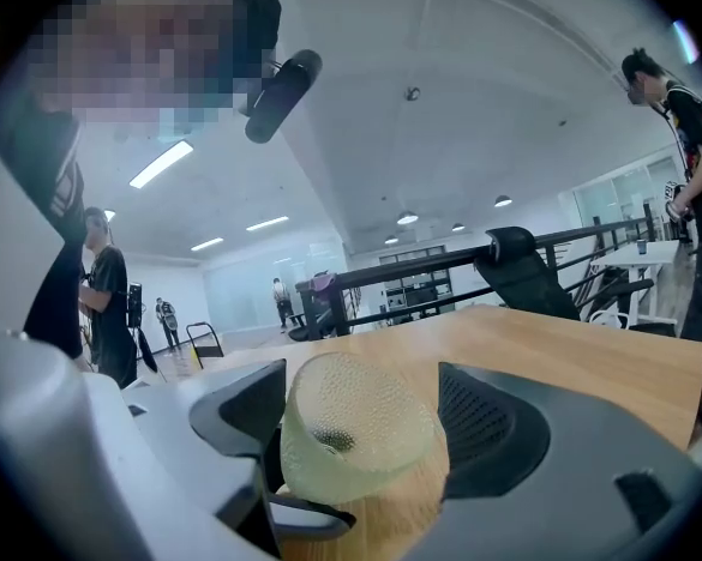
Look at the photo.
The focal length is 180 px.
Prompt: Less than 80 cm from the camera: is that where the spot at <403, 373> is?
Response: yes

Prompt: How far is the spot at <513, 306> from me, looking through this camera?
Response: about 55.5 cm

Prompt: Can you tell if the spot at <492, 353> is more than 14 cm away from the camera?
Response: yes

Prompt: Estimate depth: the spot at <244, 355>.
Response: about 69.3 cm

